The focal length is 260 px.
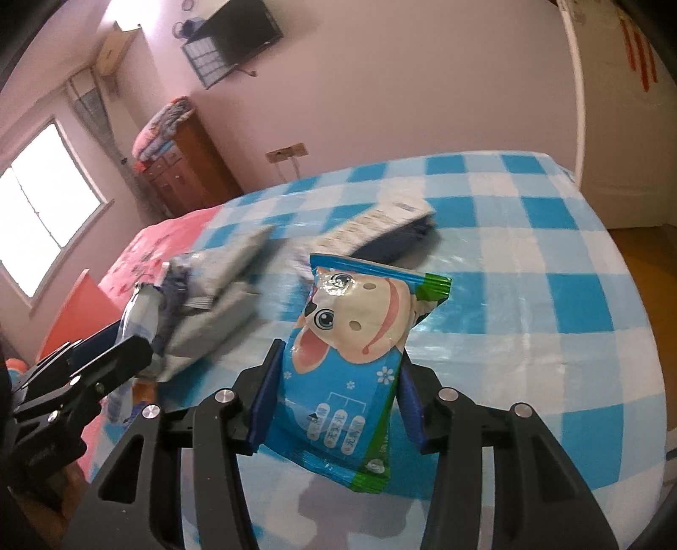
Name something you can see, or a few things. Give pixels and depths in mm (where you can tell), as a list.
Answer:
- bottle [142,309]
- blue snack wrapper [351,339]: 106 mm

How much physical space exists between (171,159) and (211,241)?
1889 mm

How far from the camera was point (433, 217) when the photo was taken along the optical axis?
245mm

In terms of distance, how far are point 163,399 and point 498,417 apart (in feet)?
0.94

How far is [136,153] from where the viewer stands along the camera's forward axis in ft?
4.91

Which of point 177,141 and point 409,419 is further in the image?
point 177,141

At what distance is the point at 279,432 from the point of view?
90 millimetres

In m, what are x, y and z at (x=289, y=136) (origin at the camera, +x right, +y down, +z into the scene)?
(-0.335, -0.927, 1.462)

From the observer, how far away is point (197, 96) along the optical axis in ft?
4.45

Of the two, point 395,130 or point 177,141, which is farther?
point 177,141

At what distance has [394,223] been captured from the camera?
0.22 metres

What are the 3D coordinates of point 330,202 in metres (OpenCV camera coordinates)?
(-0.015, -0.102, 0.329)

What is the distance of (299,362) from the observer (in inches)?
4.10

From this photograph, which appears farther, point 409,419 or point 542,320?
point 542,320

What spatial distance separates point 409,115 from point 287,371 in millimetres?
1369

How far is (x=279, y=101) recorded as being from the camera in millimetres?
1264

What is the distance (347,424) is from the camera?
0.282ft

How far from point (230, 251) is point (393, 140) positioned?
1.29 m
